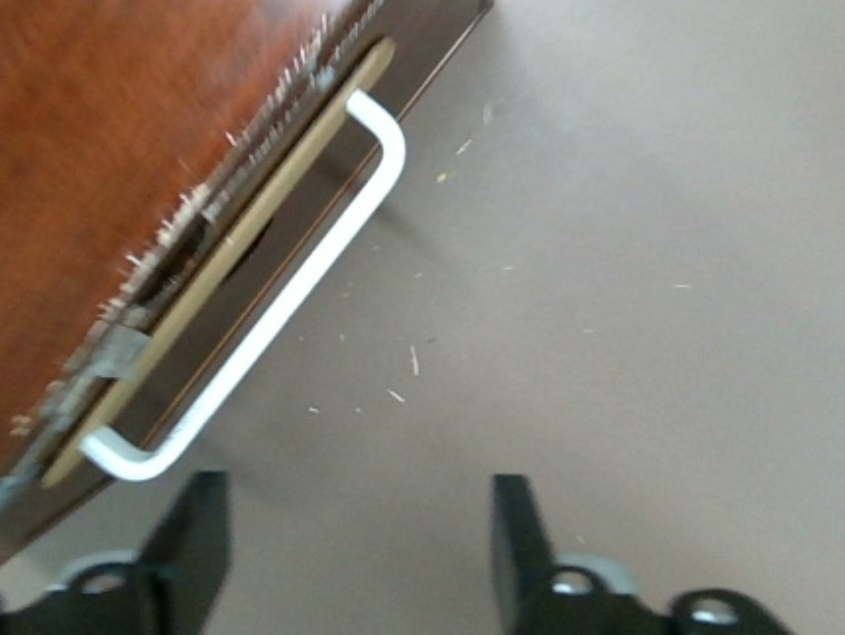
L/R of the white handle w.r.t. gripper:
Left
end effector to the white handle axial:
0.095 m
